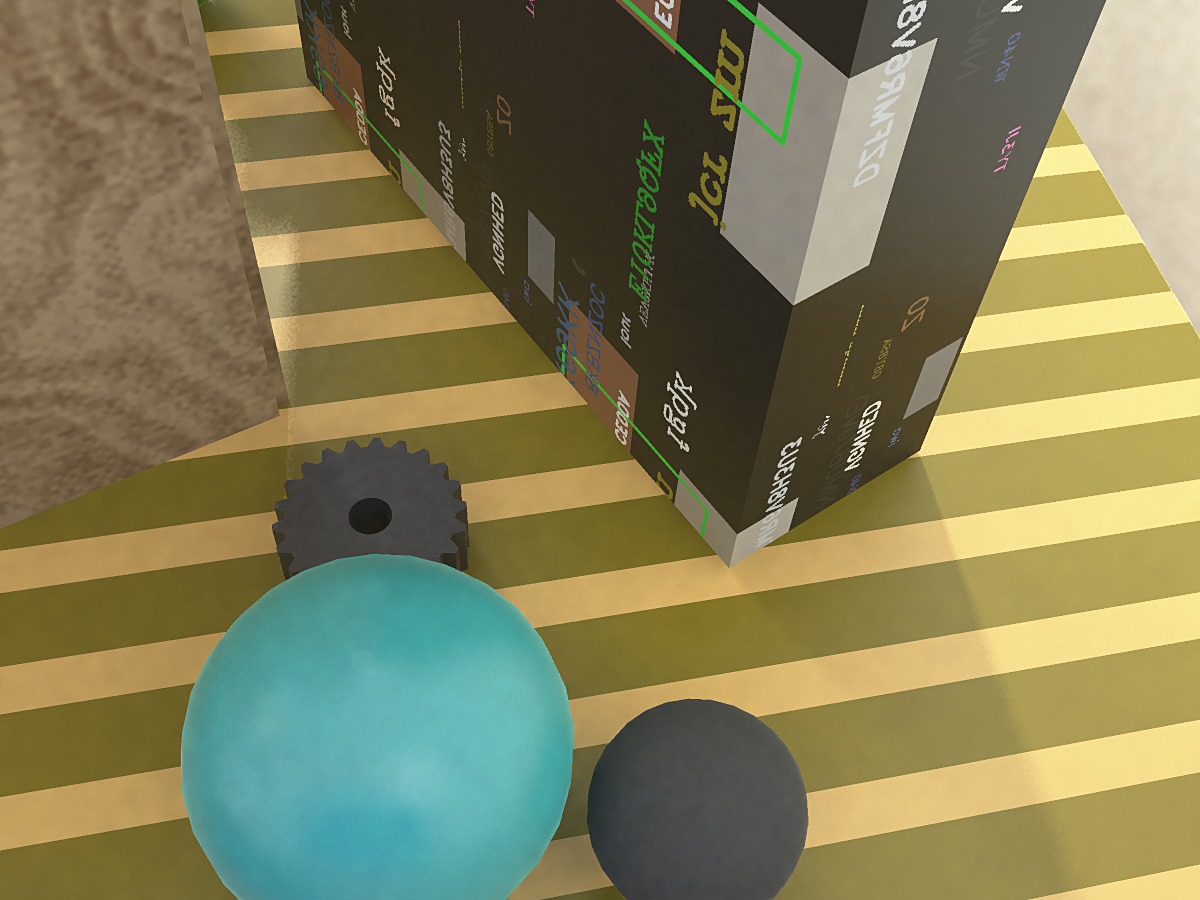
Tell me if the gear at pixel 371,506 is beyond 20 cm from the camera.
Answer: yes
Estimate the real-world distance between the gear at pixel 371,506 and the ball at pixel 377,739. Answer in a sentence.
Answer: The real-world distance between the gear at pixel 371,506 and the ball at pixel 377,739 is approximately 9 cm.
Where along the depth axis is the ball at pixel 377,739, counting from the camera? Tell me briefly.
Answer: The ball at pixel 377,739 sits 20 cm from the camera.
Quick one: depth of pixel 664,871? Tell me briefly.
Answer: The camera's distance to pixel 664,871 comes out to 23 cm.
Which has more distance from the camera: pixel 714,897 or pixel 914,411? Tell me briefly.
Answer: For pixel 914,411 versus pixel 714,897, the deeper object is pixel 914,411.
